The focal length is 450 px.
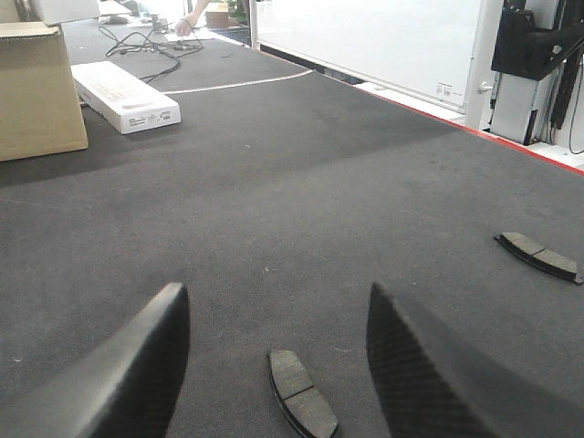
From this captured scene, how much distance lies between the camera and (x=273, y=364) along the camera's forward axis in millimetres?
420

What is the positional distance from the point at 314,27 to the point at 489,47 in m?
0.710

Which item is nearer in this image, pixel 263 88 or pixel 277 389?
pixel 277 389

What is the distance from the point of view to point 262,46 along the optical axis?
192.6 cm

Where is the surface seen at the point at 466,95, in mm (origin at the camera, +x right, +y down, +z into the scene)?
(418, -236, 1015)

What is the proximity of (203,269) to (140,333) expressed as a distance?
1.571ft

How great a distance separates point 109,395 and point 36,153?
0.929 meters

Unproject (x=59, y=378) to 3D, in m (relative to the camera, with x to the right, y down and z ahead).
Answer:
(-0.040, 0.033, 0.083)

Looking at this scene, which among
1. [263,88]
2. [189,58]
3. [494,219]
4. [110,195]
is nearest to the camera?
[494,219]

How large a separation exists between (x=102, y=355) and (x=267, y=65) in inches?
62.61

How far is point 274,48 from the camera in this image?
1.847m

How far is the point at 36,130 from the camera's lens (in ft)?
2.834

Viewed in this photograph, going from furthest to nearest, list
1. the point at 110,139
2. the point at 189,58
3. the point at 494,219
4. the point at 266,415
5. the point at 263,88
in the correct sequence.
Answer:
the point at 189,58, the point at 263,88, the point at 110,139, the point at 494,219, the point at 266,415

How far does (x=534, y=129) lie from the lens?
62.46 inches

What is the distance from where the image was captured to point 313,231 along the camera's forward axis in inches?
25.27

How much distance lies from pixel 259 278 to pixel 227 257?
0.063 meters

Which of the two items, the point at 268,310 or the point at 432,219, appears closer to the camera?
the point at 268,310

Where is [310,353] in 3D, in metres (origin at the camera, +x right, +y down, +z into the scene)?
(0.030, 0.152, 0.446)

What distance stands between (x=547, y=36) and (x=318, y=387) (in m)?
1.440

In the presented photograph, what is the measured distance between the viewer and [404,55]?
117.8 centimetres

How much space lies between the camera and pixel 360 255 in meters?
0.588

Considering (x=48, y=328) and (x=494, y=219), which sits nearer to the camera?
(x=48, y=328)

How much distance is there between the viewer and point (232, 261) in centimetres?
58.0
